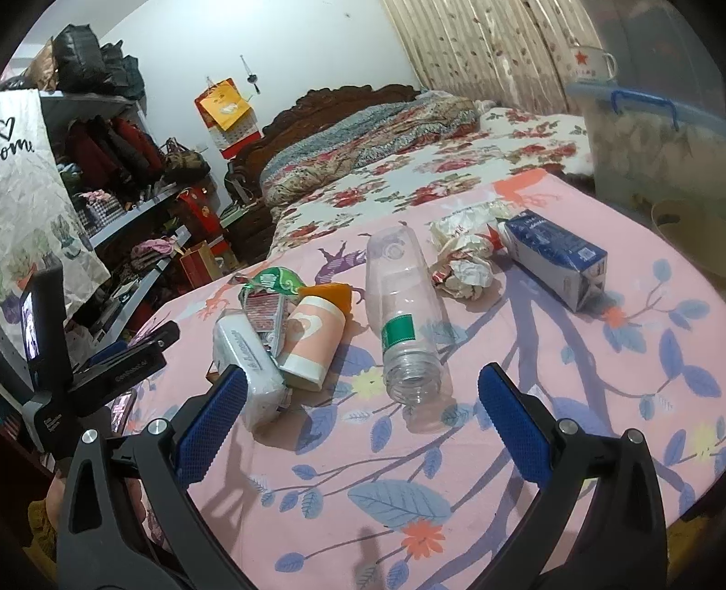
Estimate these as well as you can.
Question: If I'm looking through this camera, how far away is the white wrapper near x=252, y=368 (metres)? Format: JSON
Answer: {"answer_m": 0.209}

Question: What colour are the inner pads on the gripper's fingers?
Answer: The inner pads on the gripper's fingers are blue.

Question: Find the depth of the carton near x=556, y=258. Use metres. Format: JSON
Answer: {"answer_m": 0.199}

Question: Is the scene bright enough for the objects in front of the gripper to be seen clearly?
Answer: Yes, the scene is well lit and the objects in front of the gripper are clearly visible.

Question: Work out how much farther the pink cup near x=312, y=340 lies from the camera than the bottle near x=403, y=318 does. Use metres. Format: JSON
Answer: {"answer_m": 0.042}

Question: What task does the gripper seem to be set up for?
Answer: It seems to be set up to pick up or sort the discarded containers and wrappers in front of it.

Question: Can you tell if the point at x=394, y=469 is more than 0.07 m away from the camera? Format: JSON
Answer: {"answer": true}

